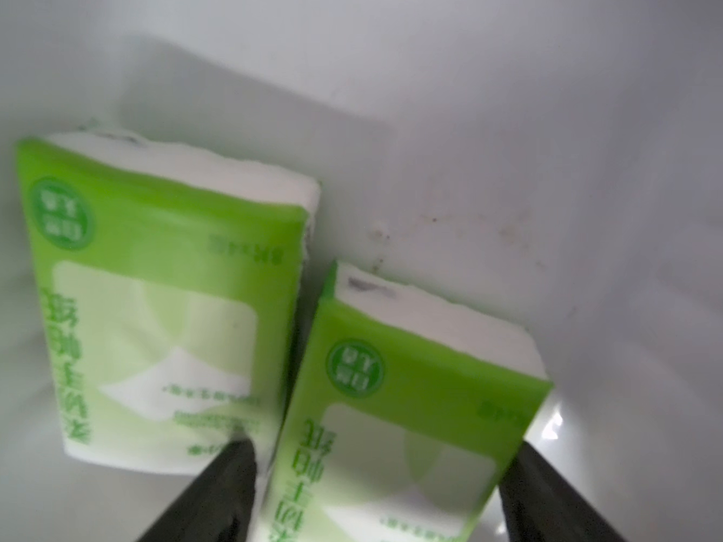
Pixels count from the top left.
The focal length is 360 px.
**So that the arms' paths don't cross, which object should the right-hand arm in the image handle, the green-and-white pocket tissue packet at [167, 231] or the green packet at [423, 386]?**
The green packet.

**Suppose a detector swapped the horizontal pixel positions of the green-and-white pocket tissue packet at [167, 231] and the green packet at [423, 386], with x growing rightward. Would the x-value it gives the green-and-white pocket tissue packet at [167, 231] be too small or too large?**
Too large.

